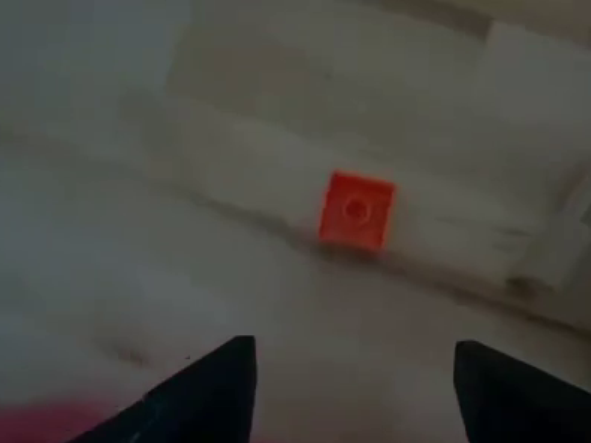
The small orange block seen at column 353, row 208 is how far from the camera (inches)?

9.0 inches

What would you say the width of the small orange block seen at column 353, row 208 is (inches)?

1.3 inches

